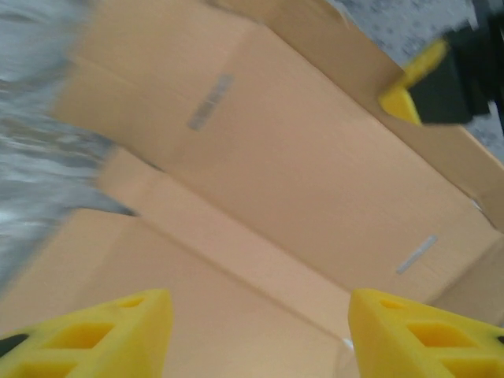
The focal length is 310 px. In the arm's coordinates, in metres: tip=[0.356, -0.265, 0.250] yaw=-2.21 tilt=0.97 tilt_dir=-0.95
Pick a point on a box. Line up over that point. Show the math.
Box: at (280, 196)
Where the gripper would land: (159, 328)
Offset right in the picture: about 0.097 m
Offset up in the picture: about 0.126 m
Picture right, in the arm's axes = (cos(yaw), sin(yaw)) = (cos(-2.21), sin(-2.21)) = (-0.597, -0.803)
Picture up, in the arm's axes = (-sin(yaw), cos(yaw)) = (0.803, -0.597)
Move = offset right * picture right + offset up * picture up = 0.097 * (-0.597, -0.803) + 0.126 * (0.803, -0.597) = (0.043, -0.153) m
Target = tip + move = (0.356, -0.265) + (0.043, -0.153) = (0.399, -0.418) m
Distance to move = sqrt(0.043^2 + (-0.153)^2) = 0.159 m
Lined up to begin with (within 0.02 m)? 0.159 >= 0.02, so no
